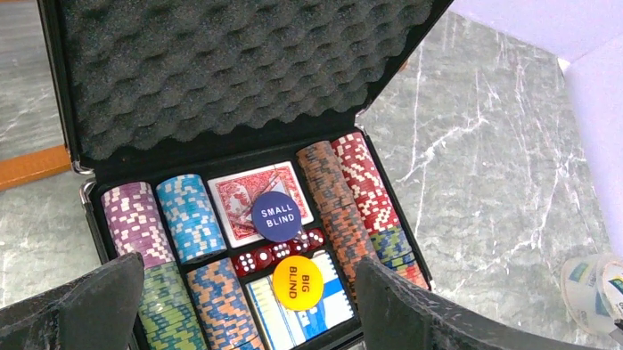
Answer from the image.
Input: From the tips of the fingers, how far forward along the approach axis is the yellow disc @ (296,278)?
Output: about 0.093 m
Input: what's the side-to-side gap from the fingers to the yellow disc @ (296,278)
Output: right by 0.035 m
